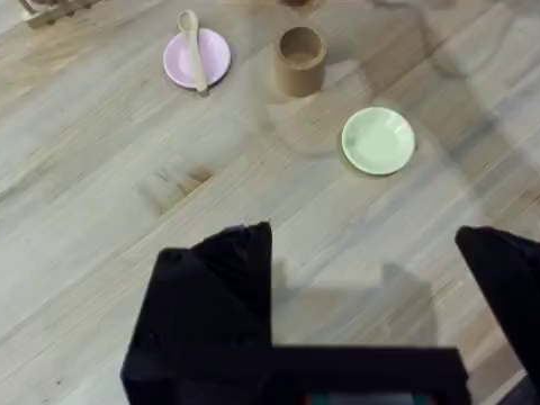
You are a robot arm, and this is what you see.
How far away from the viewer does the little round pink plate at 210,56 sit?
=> about 49.1 cm
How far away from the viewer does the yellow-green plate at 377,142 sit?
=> about 45.7 cm
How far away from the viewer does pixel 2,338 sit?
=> about 42.0 cm
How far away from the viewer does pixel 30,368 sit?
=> about 41.2 cm
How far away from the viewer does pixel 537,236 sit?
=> about 42.7 cm
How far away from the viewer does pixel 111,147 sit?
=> about 47.0 cm
